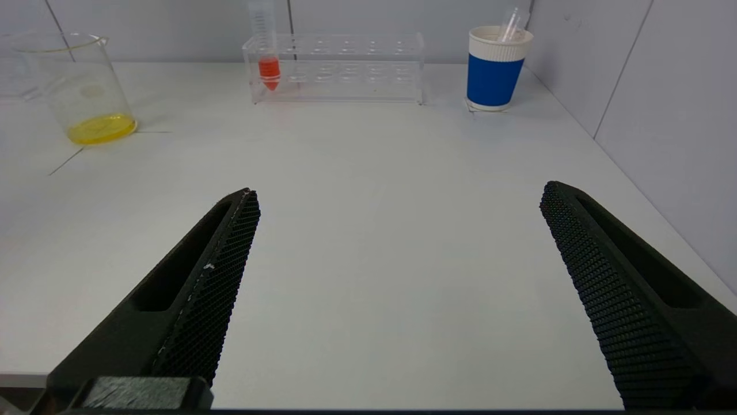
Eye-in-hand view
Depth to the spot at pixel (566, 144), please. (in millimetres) 434
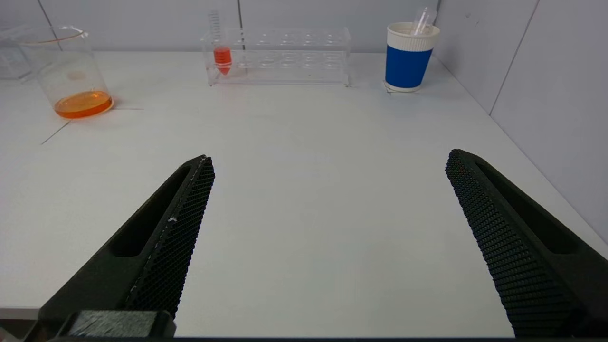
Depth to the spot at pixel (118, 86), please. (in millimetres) 519
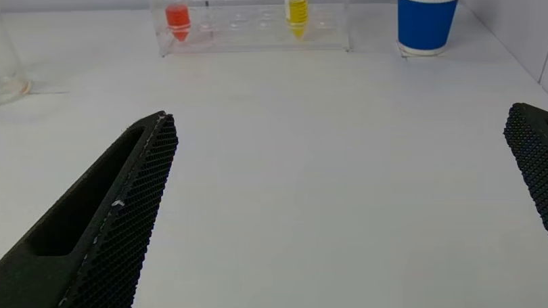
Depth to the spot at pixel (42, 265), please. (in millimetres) 77
